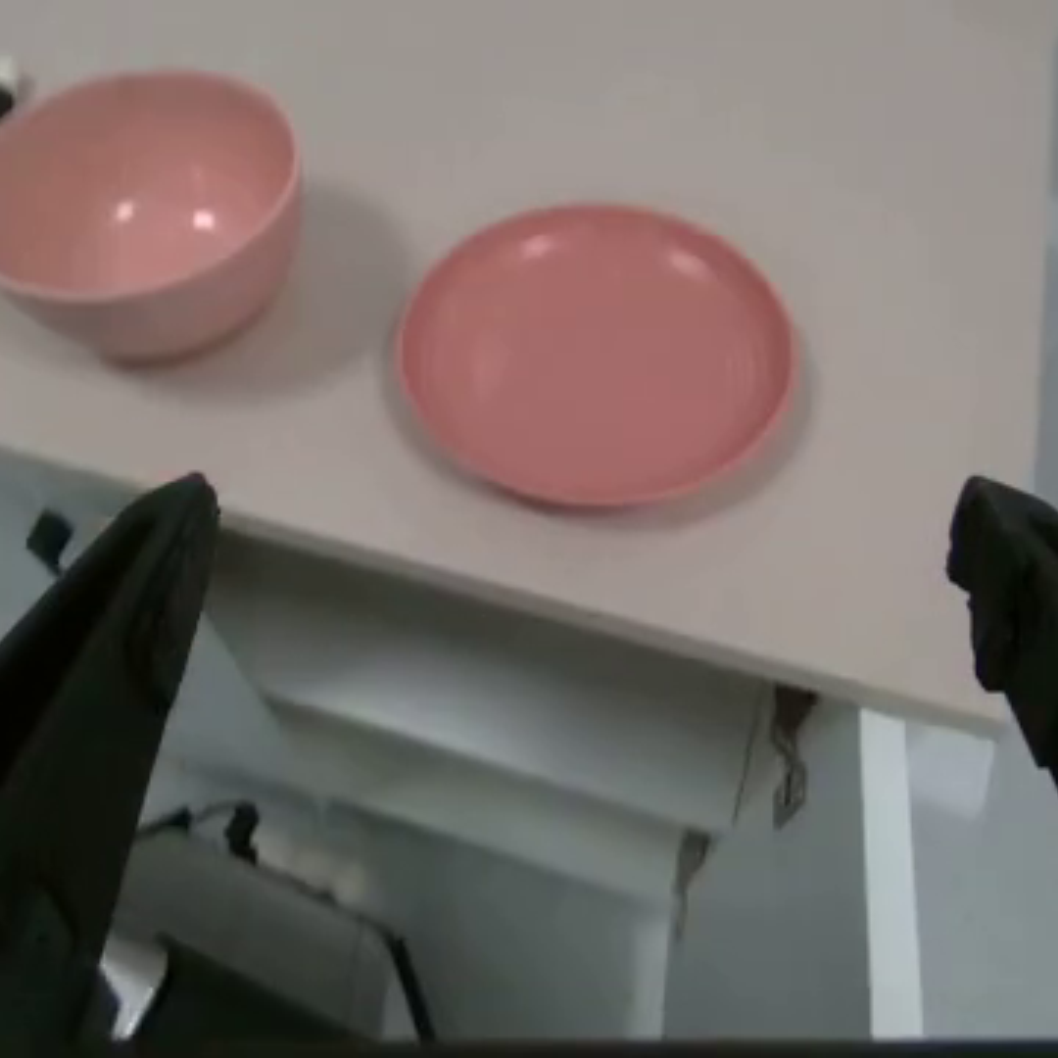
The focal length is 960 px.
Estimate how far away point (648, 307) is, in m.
0.441
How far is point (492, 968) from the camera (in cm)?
102.8
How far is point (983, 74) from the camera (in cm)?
51.5
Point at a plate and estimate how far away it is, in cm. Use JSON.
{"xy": [592, 351], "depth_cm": 43.7}
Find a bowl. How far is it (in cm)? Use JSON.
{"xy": [130, 201], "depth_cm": 45.9}
